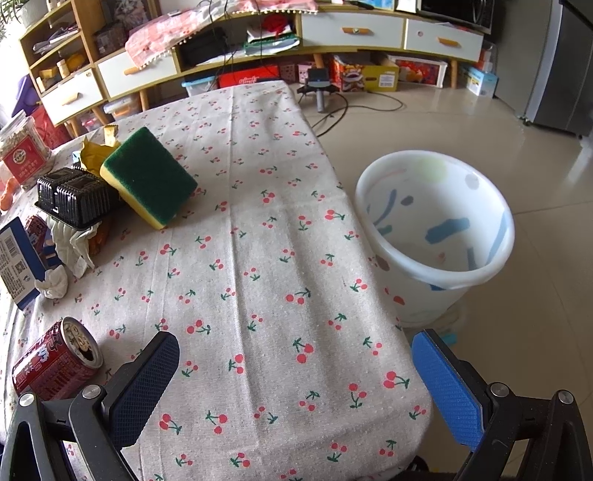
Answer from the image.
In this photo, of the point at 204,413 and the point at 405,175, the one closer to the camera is the point at 204,413.
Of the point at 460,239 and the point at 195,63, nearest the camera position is the point at 460,239.
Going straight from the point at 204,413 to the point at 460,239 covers 14.8 inches.
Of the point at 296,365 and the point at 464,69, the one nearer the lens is the point at 296,365.
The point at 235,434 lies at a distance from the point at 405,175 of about 13.1 inches.
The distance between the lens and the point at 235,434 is 5.2 inches.
